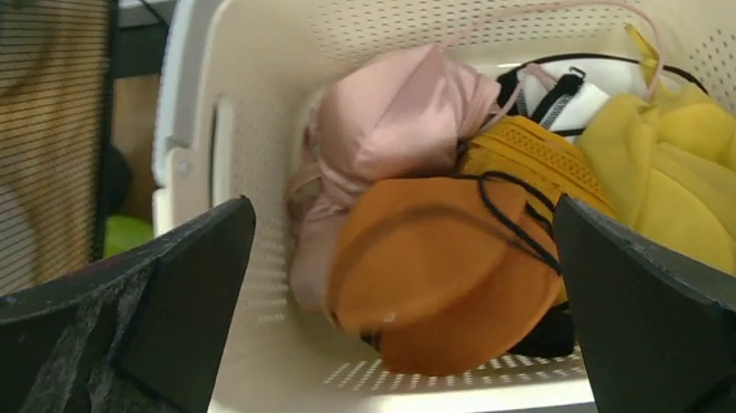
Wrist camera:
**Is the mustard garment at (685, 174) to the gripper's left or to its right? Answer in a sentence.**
That's right.

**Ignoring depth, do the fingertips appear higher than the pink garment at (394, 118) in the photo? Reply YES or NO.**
NO.

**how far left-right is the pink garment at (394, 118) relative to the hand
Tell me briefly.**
11 millimetres left, approximately.

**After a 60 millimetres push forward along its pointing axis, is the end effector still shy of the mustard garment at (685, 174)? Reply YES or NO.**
YES

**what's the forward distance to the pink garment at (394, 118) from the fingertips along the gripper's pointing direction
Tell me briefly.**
About 159 millimetres along the axis.

